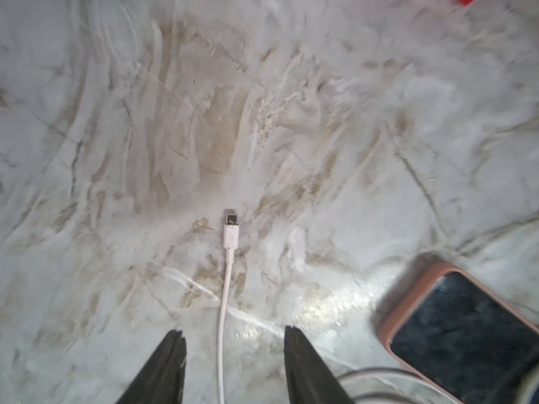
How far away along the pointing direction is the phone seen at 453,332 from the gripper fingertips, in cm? 5
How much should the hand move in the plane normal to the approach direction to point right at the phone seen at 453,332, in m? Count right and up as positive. [0.15, -0.06]
